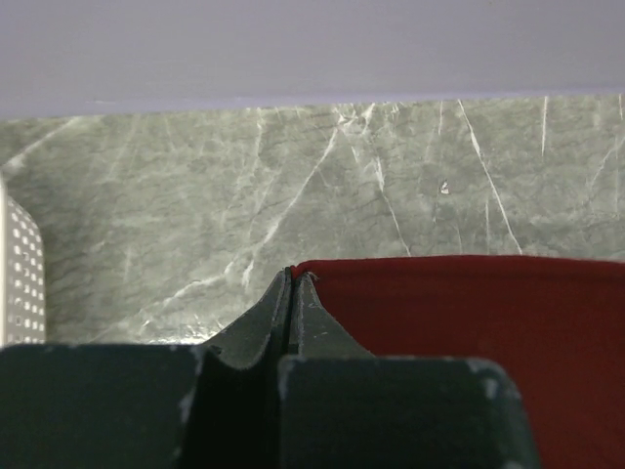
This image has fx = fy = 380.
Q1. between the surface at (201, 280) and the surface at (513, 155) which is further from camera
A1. The surface at (513, 155)

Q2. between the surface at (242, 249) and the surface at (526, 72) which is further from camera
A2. The surface at (526, 72)

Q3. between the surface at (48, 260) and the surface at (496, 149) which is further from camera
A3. The surface at (496, 149)

